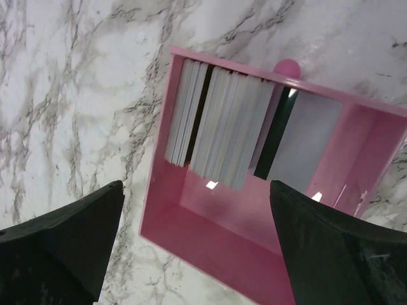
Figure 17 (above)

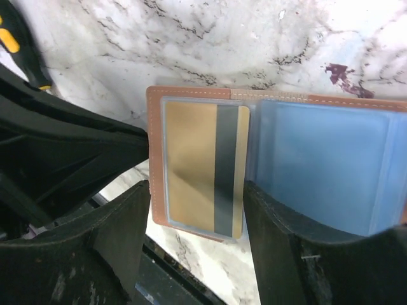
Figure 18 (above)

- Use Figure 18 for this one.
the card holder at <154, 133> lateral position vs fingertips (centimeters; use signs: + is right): -3
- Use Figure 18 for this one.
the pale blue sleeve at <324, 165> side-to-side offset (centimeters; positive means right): 6
